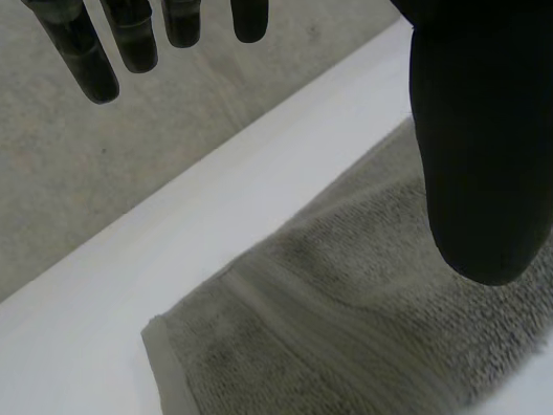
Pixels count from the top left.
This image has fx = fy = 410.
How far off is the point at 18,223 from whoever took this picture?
59.6 cm

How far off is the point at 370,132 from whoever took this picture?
41.1 cm

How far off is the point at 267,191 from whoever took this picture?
42.4 cm

